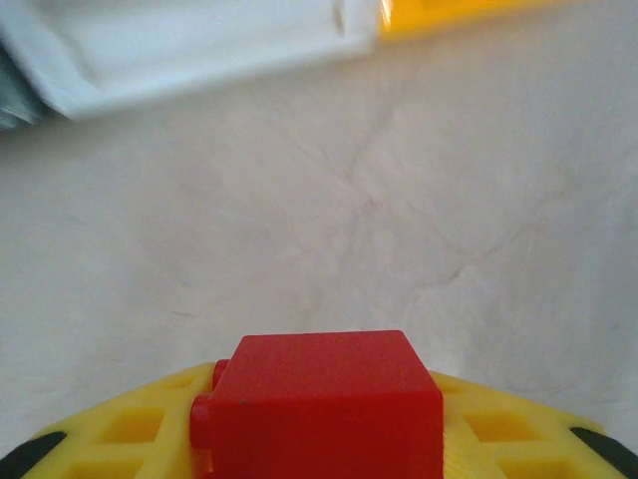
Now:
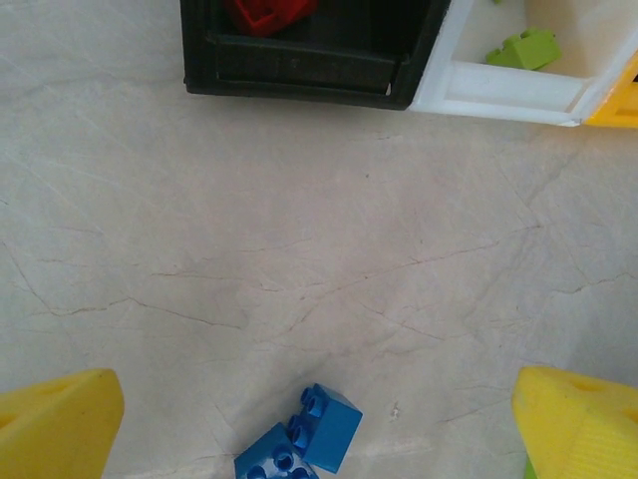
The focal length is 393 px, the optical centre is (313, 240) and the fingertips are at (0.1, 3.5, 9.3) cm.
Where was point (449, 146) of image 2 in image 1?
[196, 133]
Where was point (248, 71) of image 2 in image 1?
out of view
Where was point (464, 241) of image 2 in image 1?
[254, 265]
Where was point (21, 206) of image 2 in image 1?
out of view
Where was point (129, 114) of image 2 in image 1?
out of view
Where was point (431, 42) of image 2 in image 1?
out of view
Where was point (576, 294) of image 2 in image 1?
[454, 282]
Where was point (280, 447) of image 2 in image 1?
out of view
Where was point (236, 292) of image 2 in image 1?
out of view
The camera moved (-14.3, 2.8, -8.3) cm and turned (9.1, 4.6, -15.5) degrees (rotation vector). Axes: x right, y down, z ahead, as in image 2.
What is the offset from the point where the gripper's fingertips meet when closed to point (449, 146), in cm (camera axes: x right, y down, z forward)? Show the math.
In image 1: (196, 133)
Lens distortion: small
Without the rotation = (196, 133) rotated by (-9.1, -4.6, 15.5) degrees = (191, 164)
Shift in x = 191 - 449 = -258 px
Pixels from centre = 191 - 313 = -122 px
Depth = (focal length * move right - pixels from centre * move ahead) / shift = (393 * (-14.3) - (-122) * (-8.3)) / (-258) = (-5619.9 - 1012.6) / (-258) = -6632.5 / (-258) = 25.7 cm
Right of the camera = (x - centre x) * depth / focal length = (449 - 313) * 25.7 / 393 = 8.9 cm
Down from the camera = (y - centre y) * depth / focal length = (146 - 240) * 25.7 / 393 = -6.1 cm
From the fingertips = (right, down, depth) - fingertips = (8.9, -6.1, 25.7) - (0.1, 3.5, 9.3) = (8.8, -9.6, 16.4) cm
Between the fingers? no
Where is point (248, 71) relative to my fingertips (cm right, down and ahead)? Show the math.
In image 1: out of view, so can't triangulate
Depth by eye ~ 19.1 cm
Right of the camera = (x - centre x) * depth / focal length = (248 - 313) * 19.1 / 393 = -3.2 cm
Down from the camera = (y - centre y) * depth / focal length = (71 - 240) * 19.1 / 393 = -8.2 cm
From the fingertips = (right, down, depth) - fingertips = (-3.2, -8.2, 19.1) - (0.1, 3.5, 9.3) = (-3.3, -11.7, 9.8) cm
Between the fingers? no
